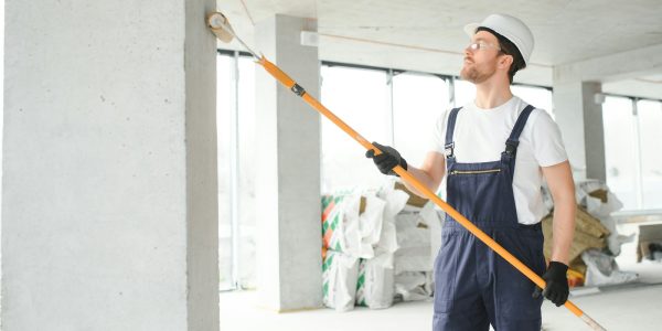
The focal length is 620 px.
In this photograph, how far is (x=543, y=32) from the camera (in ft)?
22.1

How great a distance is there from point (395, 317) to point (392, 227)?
2.64ft

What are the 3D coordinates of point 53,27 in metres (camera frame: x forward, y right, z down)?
(1.46, -0.66, -0.33)

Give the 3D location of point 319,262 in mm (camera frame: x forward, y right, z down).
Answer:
(5477, -103, 856)

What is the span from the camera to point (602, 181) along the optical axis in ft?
26.5

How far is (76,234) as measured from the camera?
145cm

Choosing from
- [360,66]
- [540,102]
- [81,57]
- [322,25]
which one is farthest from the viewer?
[540,102]

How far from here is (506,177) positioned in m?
1.87

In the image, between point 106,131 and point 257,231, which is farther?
point 257,231

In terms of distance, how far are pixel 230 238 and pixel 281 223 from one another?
5.47 ft

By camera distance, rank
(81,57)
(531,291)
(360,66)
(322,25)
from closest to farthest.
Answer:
(81,57) < (531,291) < (322,25) < (360,66)

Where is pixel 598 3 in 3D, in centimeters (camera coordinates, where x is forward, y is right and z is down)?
(574, 249, -150)

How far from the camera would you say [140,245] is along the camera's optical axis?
1.46 metres

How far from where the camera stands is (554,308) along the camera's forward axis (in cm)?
515

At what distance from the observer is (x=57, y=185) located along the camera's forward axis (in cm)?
145

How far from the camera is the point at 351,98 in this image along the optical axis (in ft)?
26.2

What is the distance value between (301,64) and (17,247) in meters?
4.23

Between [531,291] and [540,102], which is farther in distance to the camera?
[540,102]

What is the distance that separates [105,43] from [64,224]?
439 millimetres

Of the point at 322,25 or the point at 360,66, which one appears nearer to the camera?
the point at 322,25

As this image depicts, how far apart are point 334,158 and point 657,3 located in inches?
164

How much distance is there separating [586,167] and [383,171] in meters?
7.09

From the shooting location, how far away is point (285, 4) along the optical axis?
17.4 feet
